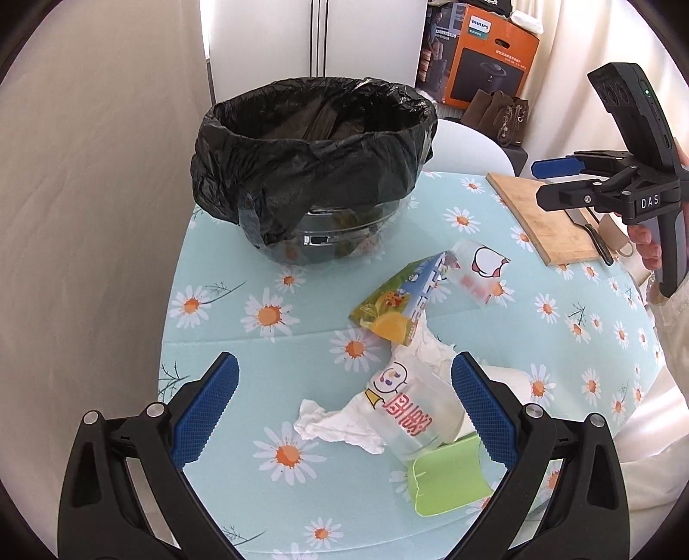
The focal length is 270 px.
In camera coordinates, the spot at (512, 303) has a depth of 315 mm.
From the viewpoint of this photo, the spot at (281, 452) is 207 mm away.
Of the spot at (223, 209) and the spot at (317, 66), the more remote from the camera is the spot at (317, 66).
Along the camera's viewing axis, the spot at (338, 238) is 254 mm out.
The z-distance from the camera to the spot at (201, 473) is 182 mm.
